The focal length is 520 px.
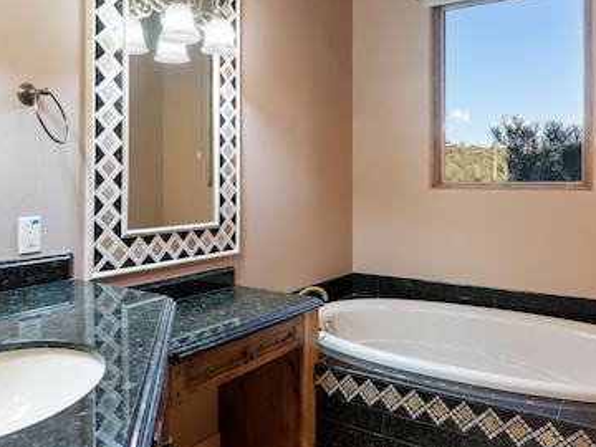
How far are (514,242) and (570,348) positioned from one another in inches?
23.2

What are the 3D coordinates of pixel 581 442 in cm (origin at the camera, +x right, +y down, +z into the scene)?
(86, 66, 158)

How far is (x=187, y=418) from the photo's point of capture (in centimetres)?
227

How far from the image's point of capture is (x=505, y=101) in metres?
2.77

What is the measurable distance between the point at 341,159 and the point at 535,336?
143cm

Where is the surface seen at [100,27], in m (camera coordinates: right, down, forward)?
(-0.68, -0.68, 1.77)

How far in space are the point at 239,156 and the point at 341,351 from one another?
972 mm

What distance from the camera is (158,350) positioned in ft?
3.62

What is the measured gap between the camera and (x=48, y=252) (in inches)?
66.7

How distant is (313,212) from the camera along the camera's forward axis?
2915mm

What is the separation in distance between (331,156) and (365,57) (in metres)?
0.68

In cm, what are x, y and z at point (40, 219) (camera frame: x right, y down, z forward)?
(-81, -2, 167)

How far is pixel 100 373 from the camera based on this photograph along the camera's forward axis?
103 centimetres

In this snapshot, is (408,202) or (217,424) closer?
(217,424)

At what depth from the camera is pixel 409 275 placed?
309 centimetres

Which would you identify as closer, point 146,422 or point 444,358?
point 146,422

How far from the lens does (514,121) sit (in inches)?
108

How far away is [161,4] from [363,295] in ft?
6.69

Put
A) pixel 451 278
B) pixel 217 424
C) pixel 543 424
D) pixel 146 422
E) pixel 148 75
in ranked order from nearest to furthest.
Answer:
pixel 146 422, pixel 543 424, pixel 148 75, pixel 217 424, pixel 451 278

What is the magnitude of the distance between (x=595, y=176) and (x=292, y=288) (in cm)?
163

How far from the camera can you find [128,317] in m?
1.33

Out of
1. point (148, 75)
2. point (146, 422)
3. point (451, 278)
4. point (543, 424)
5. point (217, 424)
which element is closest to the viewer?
point (146, 422)

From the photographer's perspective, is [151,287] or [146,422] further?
[151,287]
